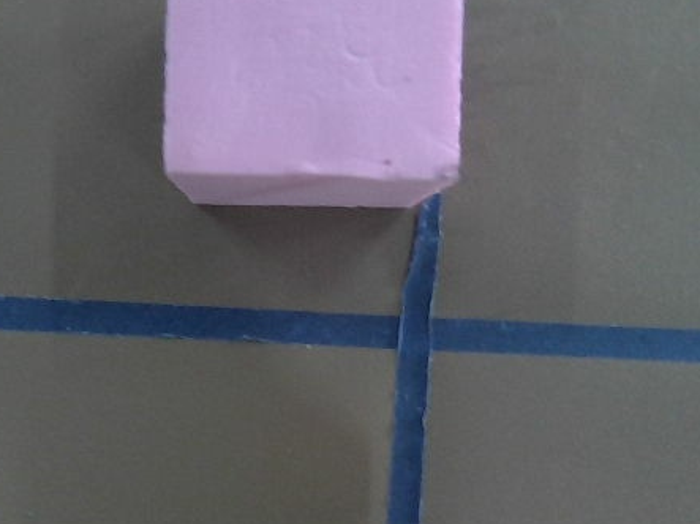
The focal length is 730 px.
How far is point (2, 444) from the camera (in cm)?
21.0
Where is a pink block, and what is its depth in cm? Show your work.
Location: (315, 24)
Edges: (169, 57), (461, 61)
Apparent size = √((461 - 169)² + (61 - 57)²) = 292 px
Real size ≈ 6.1 cm
Depth = focal length · real size / apparent size = 730 · 6.1 / 292 = 15.2 cm
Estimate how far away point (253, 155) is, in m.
0.153
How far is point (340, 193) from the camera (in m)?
0.181
